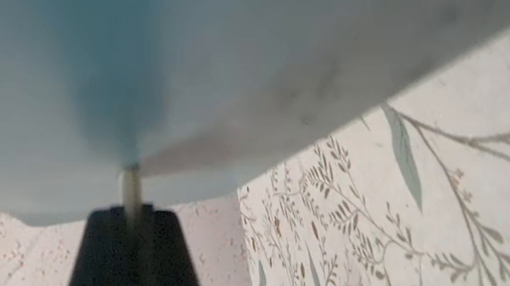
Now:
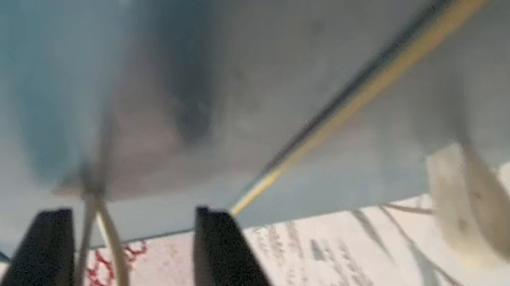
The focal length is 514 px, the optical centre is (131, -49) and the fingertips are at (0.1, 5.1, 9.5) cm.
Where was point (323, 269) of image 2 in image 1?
[305, 156]
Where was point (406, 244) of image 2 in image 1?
[380, 105]
